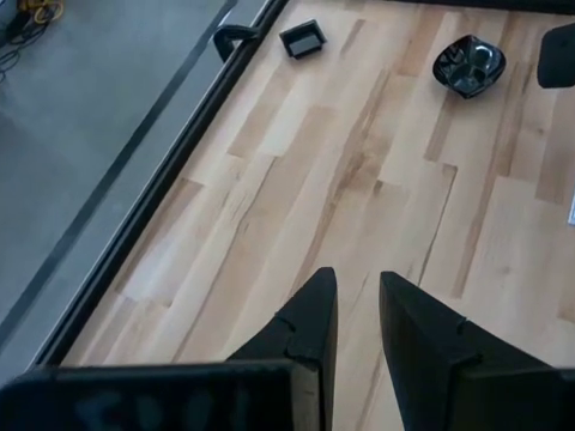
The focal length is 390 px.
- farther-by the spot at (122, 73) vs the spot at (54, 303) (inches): 21.6
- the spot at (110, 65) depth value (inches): 88.7
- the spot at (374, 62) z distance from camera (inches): 21.9
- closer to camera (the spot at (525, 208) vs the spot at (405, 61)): spot at (525, 208)
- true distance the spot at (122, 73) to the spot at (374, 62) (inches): 78.5
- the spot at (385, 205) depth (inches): 17.7
